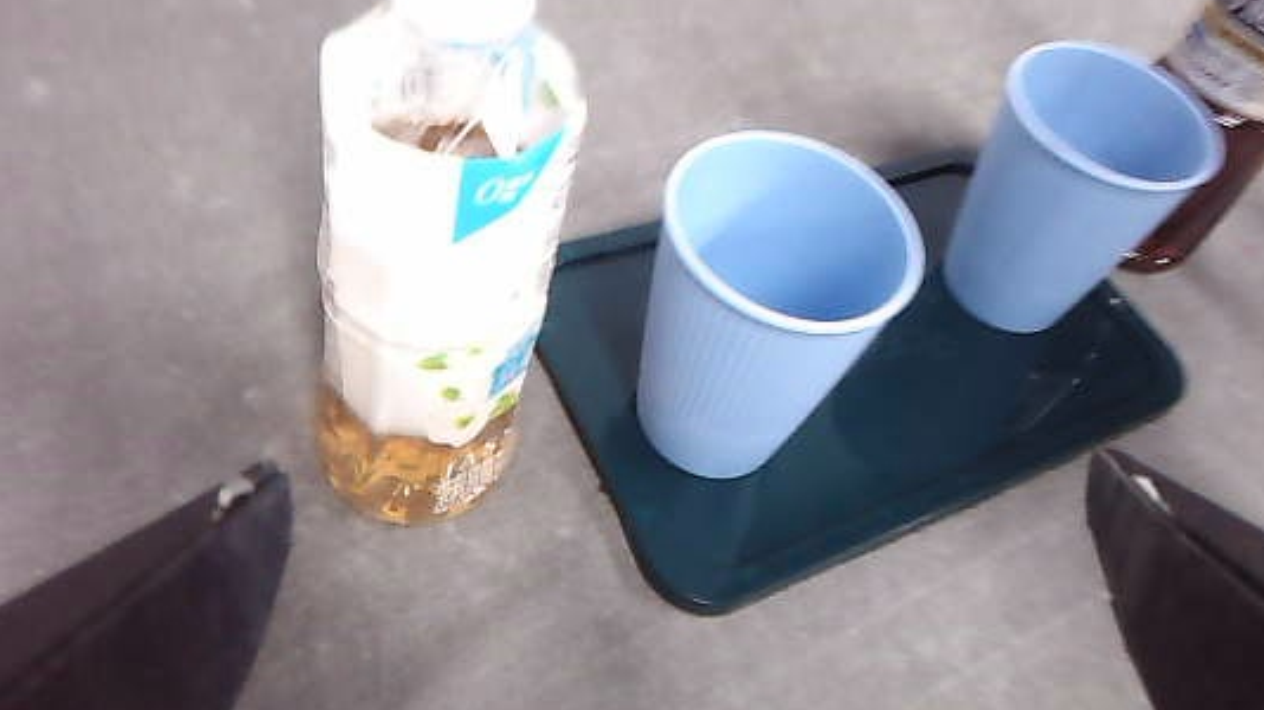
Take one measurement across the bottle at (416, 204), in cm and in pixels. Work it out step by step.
Actual size ≈ 5.8 cm
Opposite edges: (324, 204), (563, 205)
Size in the image = √((563 - 324)² + (205 - 204)²) = 239 px
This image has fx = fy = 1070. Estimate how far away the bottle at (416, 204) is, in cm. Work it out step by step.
Distance from the camera = focal length × actual size / size in the image = 1070 × 5.8 / 239 = 26.0 cm
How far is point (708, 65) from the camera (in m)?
0.561
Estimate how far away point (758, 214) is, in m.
0.377
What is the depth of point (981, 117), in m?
0.583
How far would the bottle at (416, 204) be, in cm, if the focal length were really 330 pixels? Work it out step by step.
Distance from the camera = focal length × actual size / size in the image = 330 × 5.8 / 239 = 8.0 cm
